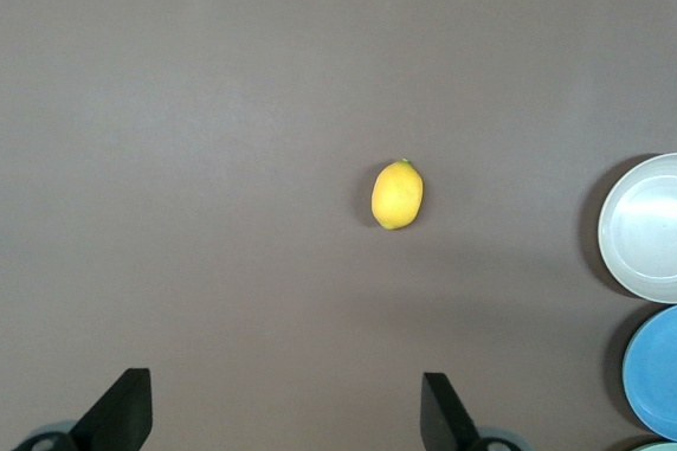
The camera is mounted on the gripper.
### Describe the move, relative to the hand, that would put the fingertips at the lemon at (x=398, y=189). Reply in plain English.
0.11 m to the right, 0.07 m up and 0.41 m forward to reach the lemon at (x=398, y=189).

